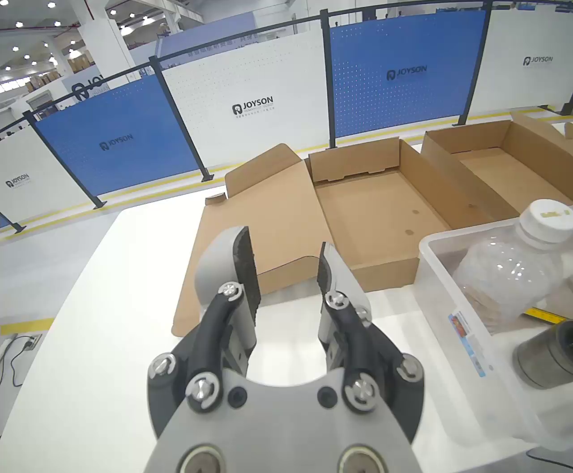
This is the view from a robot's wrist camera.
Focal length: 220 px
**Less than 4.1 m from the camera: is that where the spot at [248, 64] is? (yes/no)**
Yes

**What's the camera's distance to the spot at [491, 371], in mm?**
~162 mm

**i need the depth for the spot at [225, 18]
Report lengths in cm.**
~221.6 cm

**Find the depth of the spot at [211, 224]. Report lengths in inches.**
~18.8 in

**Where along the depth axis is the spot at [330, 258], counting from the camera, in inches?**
~4.7 in

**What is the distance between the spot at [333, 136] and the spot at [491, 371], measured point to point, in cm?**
~255.3 cm

